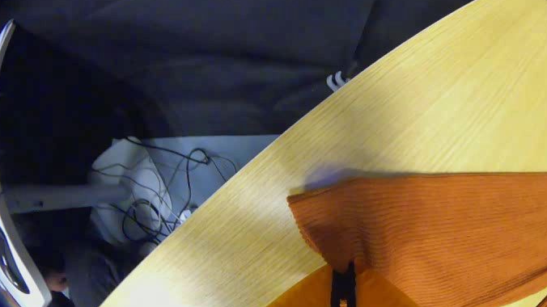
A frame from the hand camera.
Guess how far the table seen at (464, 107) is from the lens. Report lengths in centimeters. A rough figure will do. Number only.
14

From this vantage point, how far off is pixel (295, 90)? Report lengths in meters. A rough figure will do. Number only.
0.73

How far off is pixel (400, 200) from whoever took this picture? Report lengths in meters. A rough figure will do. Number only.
0.14

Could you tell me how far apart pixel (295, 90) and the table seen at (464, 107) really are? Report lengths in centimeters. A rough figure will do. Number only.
62

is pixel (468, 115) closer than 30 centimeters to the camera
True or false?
true

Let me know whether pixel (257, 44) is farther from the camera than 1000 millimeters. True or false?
false

